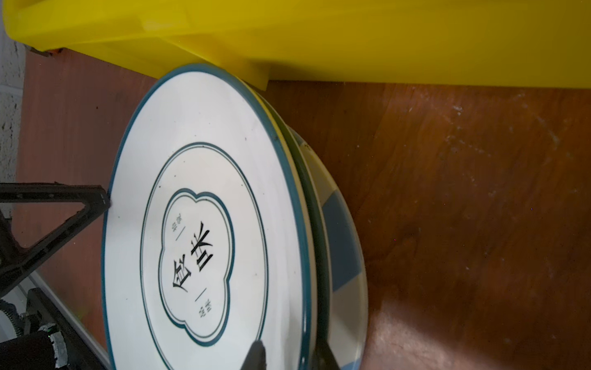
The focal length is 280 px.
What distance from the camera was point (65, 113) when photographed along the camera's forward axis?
32.8cm

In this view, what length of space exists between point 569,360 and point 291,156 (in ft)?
0.41

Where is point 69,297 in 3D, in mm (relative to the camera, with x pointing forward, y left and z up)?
(315, 269, -125)

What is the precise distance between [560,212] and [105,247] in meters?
0.27

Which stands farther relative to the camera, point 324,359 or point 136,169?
point 136,169

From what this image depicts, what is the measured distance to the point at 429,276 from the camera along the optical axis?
126mm

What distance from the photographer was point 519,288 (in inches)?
4.35

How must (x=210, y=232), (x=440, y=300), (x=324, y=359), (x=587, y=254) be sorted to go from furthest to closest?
(x=210, y=232) → (x=440, y=300) → (x=587, y=254) → (x=324, y=359)

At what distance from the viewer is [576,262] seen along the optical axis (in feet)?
0.34

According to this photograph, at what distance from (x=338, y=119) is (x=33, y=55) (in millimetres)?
473

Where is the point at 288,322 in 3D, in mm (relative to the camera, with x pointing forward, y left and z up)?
(100, 3, -48)

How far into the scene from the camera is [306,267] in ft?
0.29

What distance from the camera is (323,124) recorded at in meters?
0.16

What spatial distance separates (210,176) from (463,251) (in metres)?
0.13

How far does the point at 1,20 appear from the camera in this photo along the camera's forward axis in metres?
0.43

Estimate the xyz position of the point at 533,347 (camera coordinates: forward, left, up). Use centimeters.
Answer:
(10.7, -9.3, -5.9)

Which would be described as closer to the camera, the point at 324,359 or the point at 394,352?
the point at 324,359

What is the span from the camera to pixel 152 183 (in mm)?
186

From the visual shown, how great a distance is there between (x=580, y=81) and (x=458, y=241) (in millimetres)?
66

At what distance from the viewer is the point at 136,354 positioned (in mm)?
183

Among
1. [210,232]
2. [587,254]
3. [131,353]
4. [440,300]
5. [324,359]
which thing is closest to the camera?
[324,359]

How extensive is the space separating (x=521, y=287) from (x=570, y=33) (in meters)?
0.09
